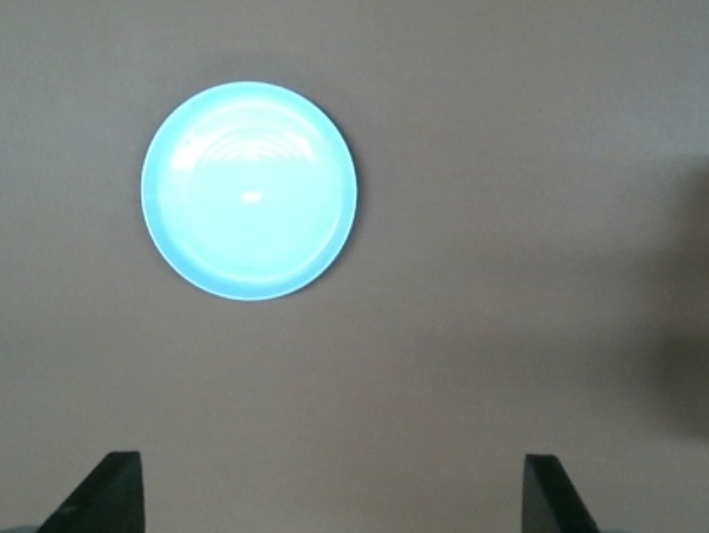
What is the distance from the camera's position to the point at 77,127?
569mm

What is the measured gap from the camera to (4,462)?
0.613 metres

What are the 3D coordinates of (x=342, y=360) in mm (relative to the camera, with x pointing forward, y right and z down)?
(582, -11, 84)

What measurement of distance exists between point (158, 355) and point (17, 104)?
0.255 meters

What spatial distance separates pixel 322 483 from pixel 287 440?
51mm

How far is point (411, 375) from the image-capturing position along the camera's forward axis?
580 mm

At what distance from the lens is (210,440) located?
23.54 inches

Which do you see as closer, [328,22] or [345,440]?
[328,22]

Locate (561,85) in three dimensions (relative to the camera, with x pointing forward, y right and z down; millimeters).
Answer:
(541, 177, -155)

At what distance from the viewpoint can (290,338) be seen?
58.2 centimetres

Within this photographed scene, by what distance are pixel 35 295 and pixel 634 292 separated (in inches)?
21.09

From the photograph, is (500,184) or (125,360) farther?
(125,360)

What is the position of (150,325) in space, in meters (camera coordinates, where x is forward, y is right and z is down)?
(0.588, -0.183, 0.053)

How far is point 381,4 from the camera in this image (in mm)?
542

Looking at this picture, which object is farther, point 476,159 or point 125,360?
point 125,360

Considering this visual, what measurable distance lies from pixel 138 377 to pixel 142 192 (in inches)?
6.68

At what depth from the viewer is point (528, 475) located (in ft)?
0.487

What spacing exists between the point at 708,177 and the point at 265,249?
389 mm

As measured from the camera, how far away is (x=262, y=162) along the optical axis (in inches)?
21.93

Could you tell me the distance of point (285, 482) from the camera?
23.56 inches

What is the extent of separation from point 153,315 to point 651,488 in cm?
47.6
